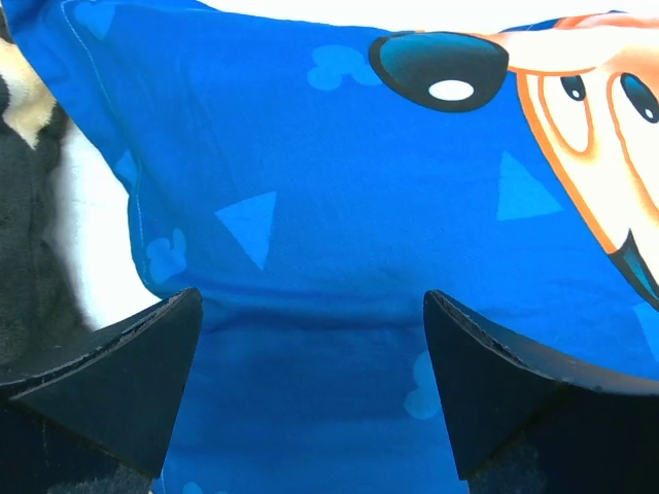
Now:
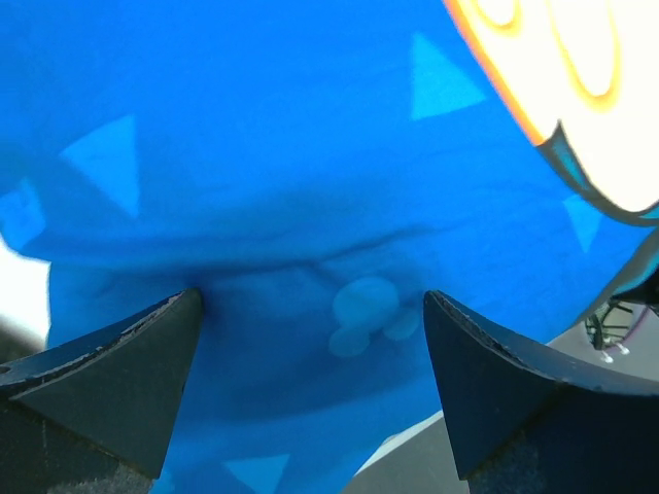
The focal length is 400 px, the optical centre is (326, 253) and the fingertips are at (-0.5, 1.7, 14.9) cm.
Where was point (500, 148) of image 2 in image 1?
[575, 252]
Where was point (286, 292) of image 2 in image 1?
[374, 350]
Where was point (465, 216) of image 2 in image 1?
[537, 309]
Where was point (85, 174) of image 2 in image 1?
[229, 231]
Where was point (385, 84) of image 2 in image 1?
[475, 192]
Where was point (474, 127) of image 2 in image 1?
[549, 233]
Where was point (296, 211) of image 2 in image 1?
[390, 285]
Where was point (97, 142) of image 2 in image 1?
[245, 207]
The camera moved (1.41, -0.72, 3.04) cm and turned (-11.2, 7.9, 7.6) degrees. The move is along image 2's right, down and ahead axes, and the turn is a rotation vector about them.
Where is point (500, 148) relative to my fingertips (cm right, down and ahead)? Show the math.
Same point in image 1: (575, 252)
Lens distortion: small
With the camera's turn undone = (575, 252) rotated by (11.2, -7.9, -7.6) degrees = (502, 148)
Parallax in x = 502 - 500 = 2 px, too small to triangulate
Depth by eye ≈ 16.3 cm
Right of the camera = (x - centre x) * depth / focal length = (500 - 326) * 16.3 / 400 = 7.1 cm
Down from the camera = (y - centre y) * depth / focal length = (148 - 253) * 16.3 / 400 = -4.3 cm
From the fingertips = (right, down, depth) - fingertips = (7.1, -4.3, 16.3) - (-0.5, 1.7, 14.9) = (7.6, -6.0, 1.4) cm
Between the fingers? no
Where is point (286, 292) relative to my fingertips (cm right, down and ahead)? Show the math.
Same point in image 1: (374, 350)
Lens distortion: small
With the camera's turn undone = (374, 350) rotated by (11.2, -7.9, -7.6) degrees = (325, 266)
Parallax in x = 325 - 286 = 39 px
Pixels from centre = 325 - 326 = -1 px
Depth = (focal length * move right - pixels from centre * move ahead) / parallax = (400 * 1.41 - (-1) * 3.04) / 39 = (564 - (-3.04)) / 39 = 567.04 / 39 = 14.5 cm
Right of the camera = (x - centre x) * depth / focal length = (286 - 326) * 14.5 / 400 = -1.4 cm
Down from the camera = (y - centre y) * depth / focal length = (292 - 253) * 14.5 / 400 = 1.4 cm
From the fingertips = (right, down, depth) - fingertips = (-1.4, 1.4, 14.5) - (-0.5, 1.7, 14.9) = (-0.9, -0.3, -0.4) cm
Between the fingers? yes
